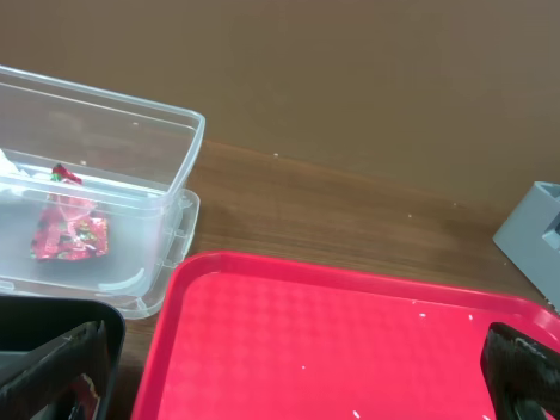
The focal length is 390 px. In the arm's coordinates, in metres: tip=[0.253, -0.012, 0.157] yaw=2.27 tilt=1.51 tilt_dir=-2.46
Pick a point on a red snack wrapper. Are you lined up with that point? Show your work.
Red snack wrapper: at (73, 227)
Spot straight below the gripper: below the picture
Offset right in the picture ≈ -0.127 m
Offset up in the picture ≈ 0.152 m
Picture right, in the arm's axes = (cos(yaw), sin(yaw)) = (cos(2.27), sin(2.27)) = (-0.644, 0.765)
Picture up, in the arm's axes = (-sin(yaw), cos(yaw)) = (-0.765, -0.644)
Move = offset right × picture right + offset up × picture up = -0.127 × (-0.644, 0.765) + 0.152 × (-0.765, -0.644) = (-0.034, -0.195) m
Goal = tip + move = (0.253, -0.012) + (-0.034, -0.195) = (0.219, -0.207) m
Distance to move = √((-0.034)² + (-0.195)²) = 0.198 m
Lined up (within 0.02 m)? 0.198 ≥ 0.02, so no
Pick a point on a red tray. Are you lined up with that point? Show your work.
Red tray: at (293, 340)
Spot straight below the gripper: below the picture
Offset right in the picture ≈ 0.043 m
Offset up in the picture ≈ 0.147 m
Picture right, in the arm's axes = (cos(yaw), sin(yaw)) = (cos(2.27), sin(2.27)) = (-0.644, 0.765)
Picture up, in the arm's axes = (-sin(yaw), cos(yaw)) = (-0.765, -0.644)
Move = offset right × picture right + offset up × picture up = 0.043 × (-0.644, 0.765) + 0.147 × (-0.765, -0.644) = (-0.140, -0.062) m
Goal = tip + move = (0.253, -0.012) + (-0.140, -0.062) = (0.113, -0.074) m
Distance to move = √((-0.140)² + (-0.062)²) = 0.153 m
Lined up (within 0.02 m)? 0.153 ≥ 0.02, so no
